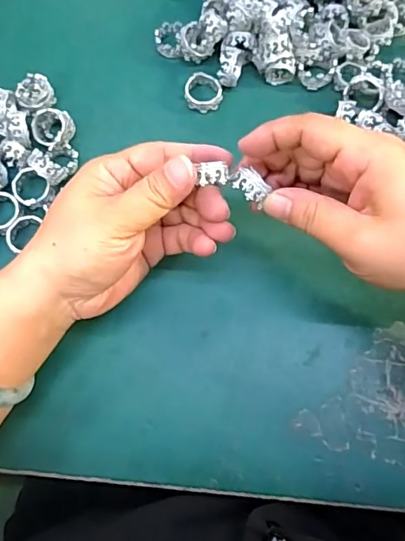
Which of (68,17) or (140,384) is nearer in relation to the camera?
(140,384)

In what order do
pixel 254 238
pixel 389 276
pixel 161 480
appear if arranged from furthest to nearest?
pixel 254 238, pixel 161 480, pixel 389 276

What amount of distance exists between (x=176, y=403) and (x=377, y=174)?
6.93 inches

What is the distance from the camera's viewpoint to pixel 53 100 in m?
0.343

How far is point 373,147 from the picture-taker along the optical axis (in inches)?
8.52

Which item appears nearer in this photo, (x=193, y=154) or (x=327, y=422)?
(x=193, y=154)

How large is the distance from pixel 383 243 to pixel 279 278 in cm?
10.2

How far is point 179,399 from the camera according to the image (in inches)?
11.69

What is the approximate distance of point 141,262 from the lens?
27.7 centimetres

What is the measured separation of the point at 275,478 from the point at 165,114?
25.3 centimetres

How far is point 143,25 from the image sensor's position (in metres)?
0.371

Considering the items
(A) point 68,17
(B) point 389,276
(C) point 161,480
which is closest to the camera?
(B) point 389,276

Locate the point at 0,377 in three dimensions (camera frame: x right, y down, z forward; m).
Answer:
(-0.104, 0.054, 0.245)

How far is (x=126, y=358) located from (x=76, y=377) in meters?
0.032

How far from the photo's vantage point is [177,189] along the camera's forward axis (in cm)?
23.9

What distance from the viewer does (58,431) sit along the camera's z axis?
0.287 meters

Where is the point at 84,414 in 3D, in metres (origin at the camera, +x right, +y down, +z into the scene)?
(-0.071, 0.086, 0.291)

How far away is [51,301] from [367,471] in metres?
0.204

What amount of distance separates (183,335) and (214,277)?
0.139ft

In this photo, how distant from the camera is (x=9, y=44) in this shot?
0.368 m

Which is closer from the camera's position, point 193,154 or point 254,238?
point 193,154

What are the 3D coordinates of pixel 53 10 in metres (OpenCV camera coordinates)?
(-0.126, -0.219, 0.377)

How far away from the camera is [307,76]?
1.127 feet
